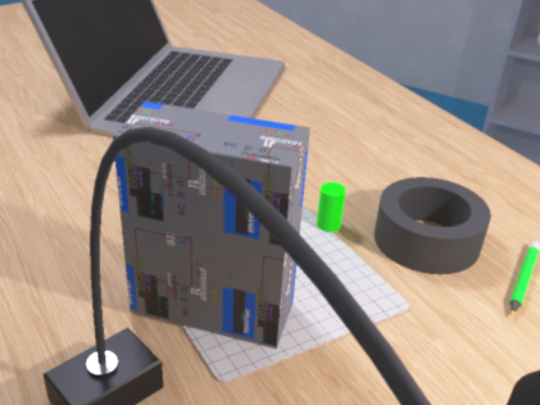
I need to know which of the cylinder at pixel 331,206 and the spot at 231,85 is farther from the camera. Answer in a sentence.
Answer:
I'd go with the spot at 231,85.
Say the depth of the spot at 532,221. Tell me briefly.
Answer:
32.3 inches, roughly.
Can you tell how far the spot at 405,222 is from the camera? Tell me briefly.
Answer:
Roughly 28.4 inches.
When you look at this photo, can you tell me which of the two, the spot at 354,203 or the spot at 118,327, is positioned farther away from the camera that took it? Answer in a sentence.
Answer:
My answer is the spot at 354,203.
